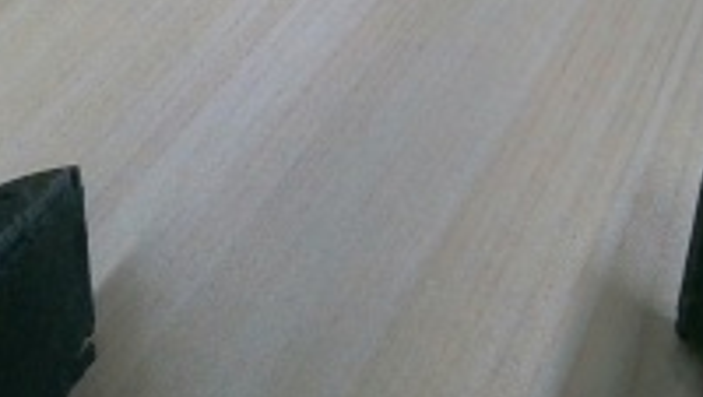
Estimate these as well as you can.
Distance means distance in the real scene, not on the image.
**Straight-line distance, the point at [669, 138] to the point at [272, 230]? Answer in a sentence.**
The vector from the point at [669, 138] to the point at [272, 230] has a length of 62 millimetres.

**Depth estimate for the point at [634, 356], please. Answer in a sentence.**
The distance from the camera to the point at [634, 356] comes out to 103 millimetres.

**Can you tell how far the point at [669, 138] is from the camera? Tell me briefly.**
The depth of the point at [669, 138] is 118 millimetres.

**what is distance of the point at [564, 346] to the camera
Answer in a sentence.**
The estimated depth of the point at [564, 346] from the camera is 103 millimetres.

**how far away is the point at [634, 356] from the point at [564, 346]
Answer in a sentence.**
The estimated distance from the point at [634, 356] to the point at [564, 346] is 9 millimetres.

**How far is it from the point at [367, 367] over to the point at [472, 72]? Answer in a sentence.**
Between the point at [367, 367] and the point at [472, 72], the distance is 51 millimetres.

